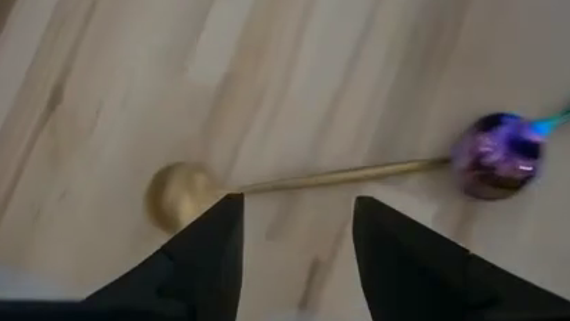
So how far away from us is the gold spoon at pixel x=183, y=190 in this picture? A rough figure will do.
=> 9in.
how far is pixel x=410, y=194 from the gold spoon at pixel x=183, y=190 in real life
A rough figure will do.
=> 5in.
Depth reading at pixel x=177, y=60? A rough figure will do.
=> 10in.
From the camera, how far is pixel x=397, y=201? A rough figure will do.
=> 10in.
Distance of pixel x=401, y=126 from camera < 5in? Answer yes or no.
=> No.
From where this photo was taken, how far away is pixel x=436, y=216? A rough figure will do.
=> 10in.
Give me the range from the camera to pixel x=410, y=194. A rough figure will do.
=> 10in.
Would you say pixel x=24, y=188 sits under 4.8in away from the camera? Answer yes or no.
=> No.
